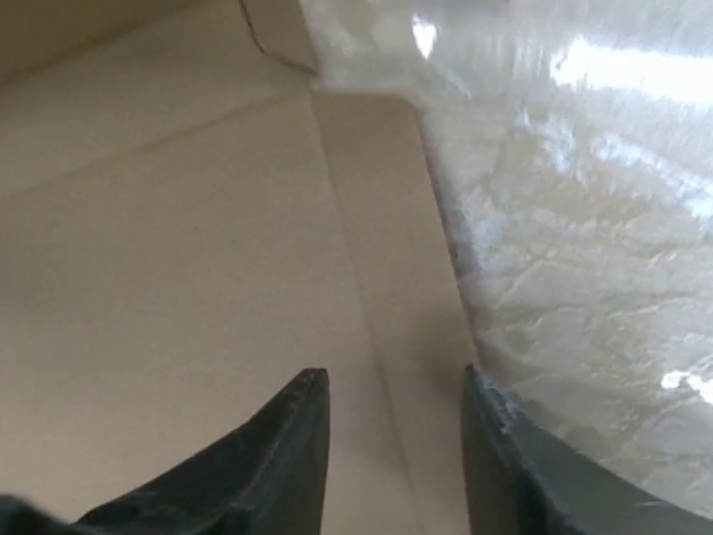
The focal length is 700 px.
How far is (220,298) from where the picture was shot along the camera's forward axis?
0.200 metres

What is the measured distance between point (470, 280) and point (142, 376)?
0.342ft

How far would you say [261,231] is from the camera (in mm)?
193

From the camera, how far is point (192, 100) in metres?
0.196

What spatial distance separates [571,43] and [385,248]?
0.218 ft

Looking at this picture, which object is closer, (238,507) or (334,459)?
(238,507)

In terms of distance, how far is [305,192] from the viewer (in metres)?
0.187

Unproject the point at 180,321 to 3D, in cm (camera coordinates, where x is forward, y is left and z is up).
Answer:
(20.5, 5.1, -1.6)

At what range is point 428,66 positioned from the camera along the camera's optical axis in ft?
0.565

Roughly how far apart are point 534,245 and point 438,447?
0.059 m

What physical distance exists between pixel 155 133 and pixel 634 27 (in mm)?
128

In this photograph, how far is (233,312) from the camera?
199 mm

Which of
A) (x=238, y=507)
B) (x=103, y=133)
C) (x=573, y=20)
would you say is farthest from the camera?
(x=103, y=133)

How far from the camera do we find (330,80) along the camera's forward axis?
18.1 centimetres

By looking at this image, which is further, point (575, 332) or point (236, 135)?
point (236, 135)

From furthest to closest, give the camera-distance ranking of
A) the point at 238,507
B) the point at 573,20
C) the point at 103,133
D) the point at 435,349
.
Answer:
the point at 103,133 > the point at 435,349 > the point at 573,20 > the point at 238,507

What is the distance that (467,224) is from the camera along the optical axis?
17.3 centimetres

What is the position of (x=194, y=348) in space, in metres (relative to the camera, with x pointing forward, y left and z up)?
(0.204, 0.047, -0.023)

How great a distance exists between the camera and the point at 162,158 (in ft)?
0.660

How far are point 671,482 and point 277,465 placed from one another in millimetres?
115

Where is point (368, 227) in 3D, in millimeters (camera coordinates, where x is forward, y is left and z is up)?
(182, -3, 10)

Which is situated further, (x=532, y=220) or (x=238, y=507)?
(x=532, y=220)

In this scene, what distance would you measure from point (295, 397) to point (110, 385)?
0.114 meters
